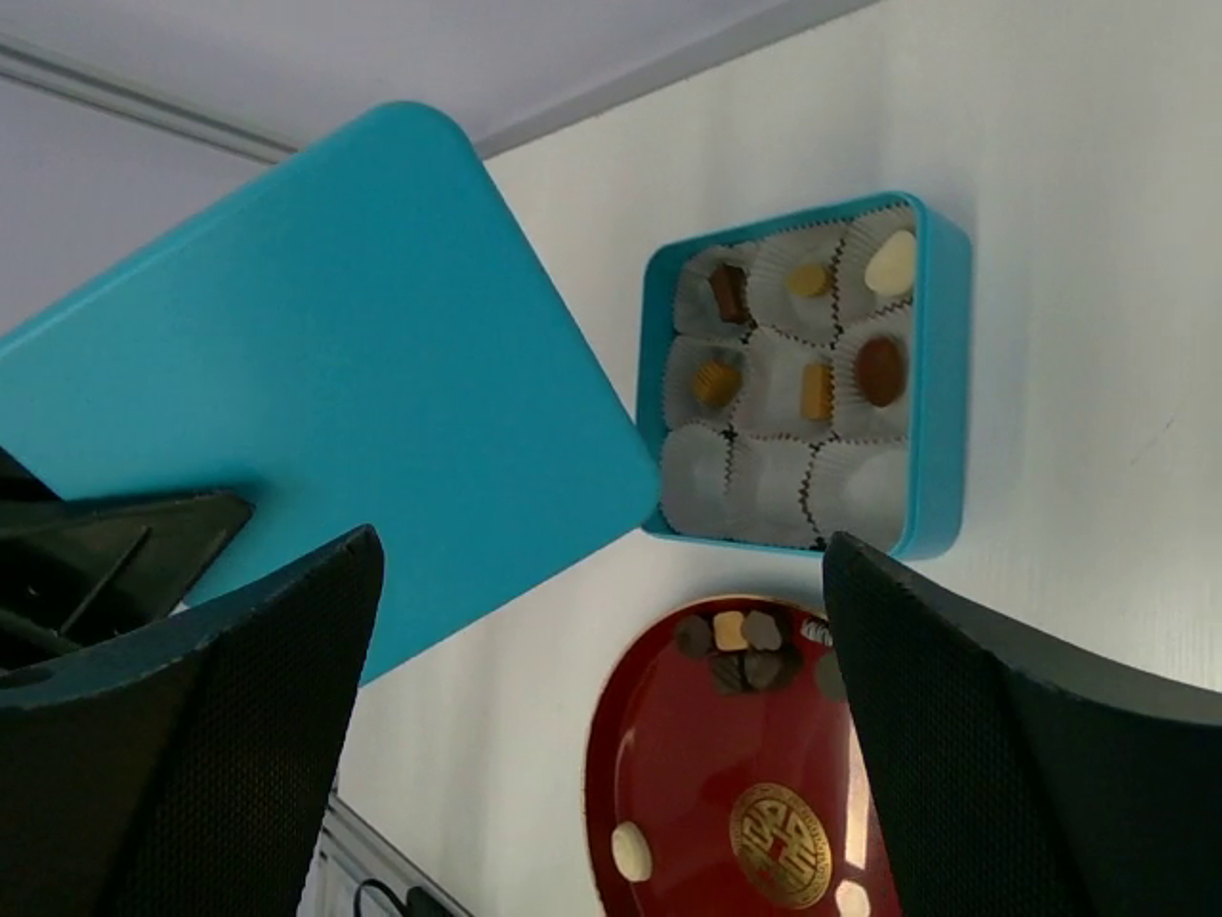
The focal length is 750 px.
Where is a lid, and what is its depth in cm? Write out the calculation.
Position in the image: (350, 348)
Edges: (193, 220), (438, 639)
Size in the image = √((438 - 193)² + (639 - 220)²) = 485 px
Real size ≈ 17.5 cm
Depth = focal length · real size / size in the image = 750 · 17.5 / 485 = 27.1 cm
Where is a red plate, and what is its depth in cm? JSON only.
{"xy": [745, 791], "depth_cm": 46.3}
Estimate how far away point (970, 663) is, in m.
0.090
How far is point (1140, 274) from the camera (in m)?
0.334
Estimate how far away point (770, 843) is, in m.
0.448
